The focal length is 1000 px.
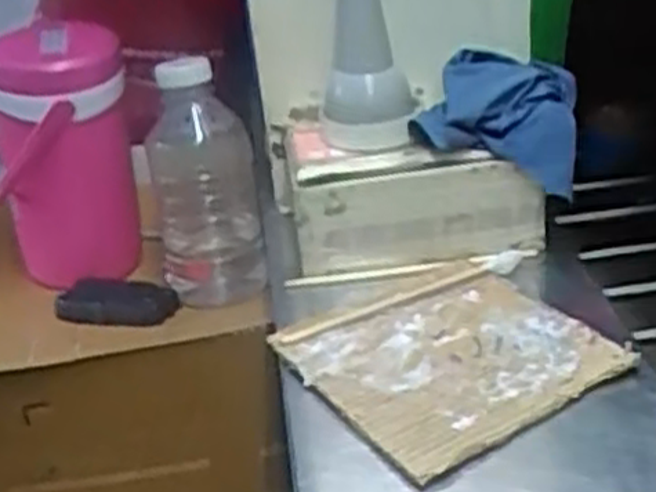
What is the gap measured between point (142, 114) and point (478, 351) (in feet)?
1.92

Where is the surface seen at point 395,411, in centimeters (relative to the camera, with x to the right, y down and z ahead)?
(4.2, 10.2, 61.7)

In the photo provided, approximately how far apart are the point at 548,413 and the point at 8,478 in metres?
0.56

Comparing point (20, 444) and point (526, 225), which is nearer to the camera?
point (526, 225)

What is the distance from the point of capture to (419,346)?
67.2cm

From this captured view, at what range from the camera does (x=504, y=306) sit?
0.71 meters

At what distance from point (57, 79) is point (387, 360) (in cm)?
40.2

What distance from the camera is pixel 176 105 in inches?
35.22

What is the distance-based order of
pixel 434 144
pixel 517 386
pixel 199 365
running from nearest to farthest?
1. pixel 517 386
2. pixel 434 144
3. pixel 199 365

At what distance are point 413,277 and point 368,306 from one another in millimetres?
56

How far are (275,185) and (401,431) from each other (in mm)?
353

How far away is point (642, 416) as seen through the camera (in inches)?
23.70

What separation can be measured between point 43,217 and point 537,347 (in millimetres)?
511

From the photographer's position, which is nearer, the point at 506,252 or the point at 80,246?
the point at 506,252

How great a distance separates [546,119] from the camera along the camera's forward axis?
2.502 feet

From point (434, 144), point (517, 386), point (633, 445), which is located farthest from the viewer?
point (434, 144)

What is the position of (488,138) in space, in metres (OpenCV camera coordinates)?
(0.121, -0.081, 0.752)

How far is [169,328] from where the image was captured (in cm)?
89.8

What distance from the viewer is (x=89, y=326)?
0.92 metres

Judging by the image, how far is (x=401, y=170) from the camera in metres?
0.74

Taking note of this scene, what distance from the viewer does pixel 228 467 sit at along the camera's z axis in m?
0.94

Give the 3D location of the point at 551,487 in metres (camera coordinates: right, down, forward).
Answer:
(0.124, 0.133, 0.551)

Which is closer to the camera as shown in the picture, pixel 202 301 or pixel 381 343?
pixel 381 343
